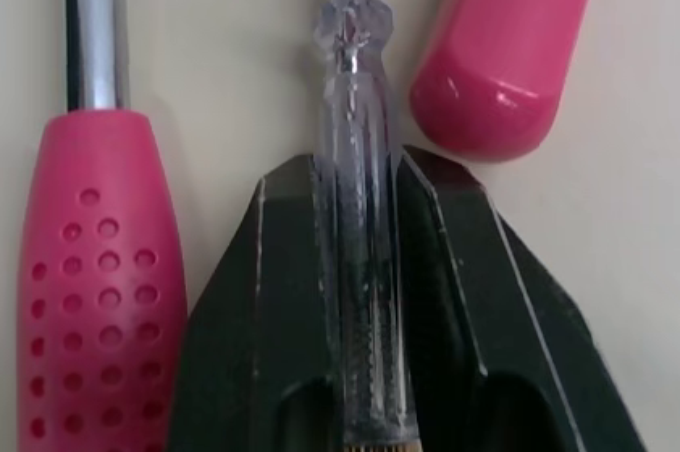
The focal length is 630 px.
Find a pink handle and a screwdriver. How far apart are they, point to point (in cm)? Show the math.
Pink handle: pixel (491, 73), depth ~ 8.6 cm
Screwdriver: pixel (359, 157), depth ~ 9.0 cm
Gap across the image ~ 2.1 cm
Depth gap = 9.0 - 8.6 = 0.4 cm
Distance = sqrt(gap across the image**2 + depth gap**2) = sqrt(2.1**2 + 0.4**2) = 2.1 cm
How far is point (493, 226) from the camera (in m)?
0.071
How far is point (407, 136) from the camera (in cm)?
10.0
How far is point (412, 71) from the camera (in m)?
0.104
